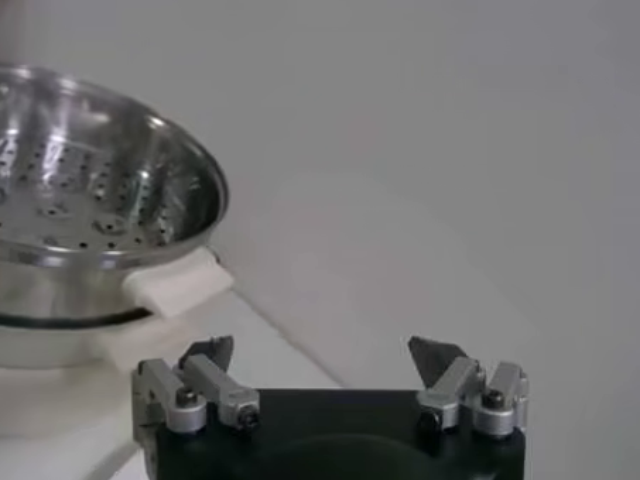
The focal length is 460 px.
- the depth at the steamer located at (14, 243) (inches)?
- ~10.6 inches
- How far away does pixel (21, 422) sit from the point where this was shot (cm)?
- ~37.2 centimetres
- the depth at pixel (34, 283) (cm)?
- ~28.7 centimetres
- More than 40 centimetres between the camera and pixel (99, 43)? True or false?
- true
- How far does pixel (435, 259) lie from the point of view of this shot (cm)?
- ~51.2 centimetres
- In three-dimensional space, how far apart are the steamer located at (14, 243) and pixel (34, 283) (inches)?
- ~1.2 inches
